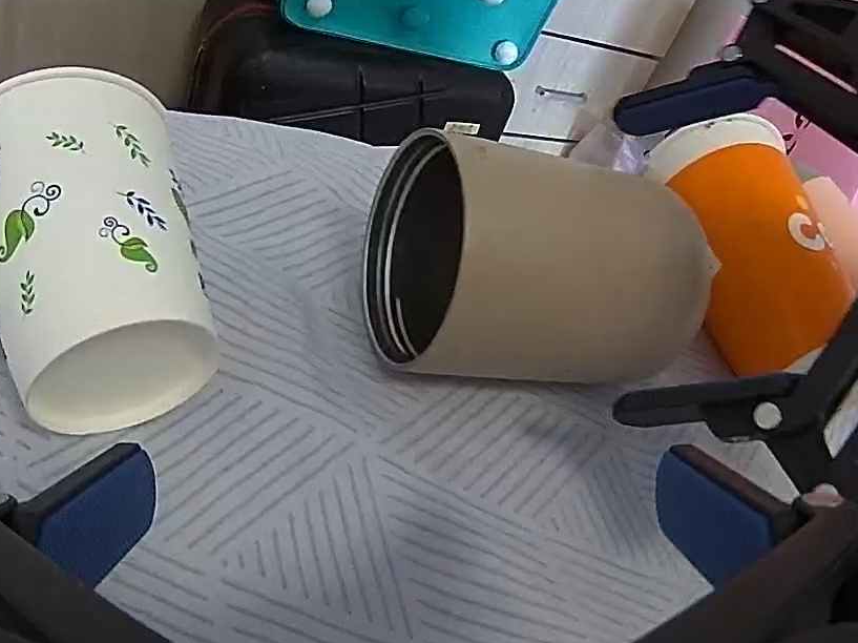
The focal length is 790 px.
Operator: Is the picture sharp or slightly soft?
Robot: Slightly soft
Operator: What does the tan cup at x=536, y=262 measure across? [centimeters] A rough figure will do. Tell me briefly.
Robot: Around 7 centimeters across.
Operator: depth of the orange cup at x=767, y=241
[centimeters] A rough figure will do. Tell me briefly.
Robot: Around 31 centimeters.
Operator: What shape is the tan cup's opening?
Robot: Round
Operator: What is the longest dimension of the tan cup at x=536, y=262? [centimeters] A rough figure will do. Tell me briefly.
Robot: Estimated 12 centimeters.
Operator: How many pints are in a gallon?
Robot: Eight pints
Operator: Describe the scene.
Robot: Several cups sit on a pale grey surface patterned with groups of lines, including a white one with leaf prints, a tan one lying on its side and an orange one. Dark gripper parts with blue pads show at the edges. A black object, a teal item and pale drawers are in the background.
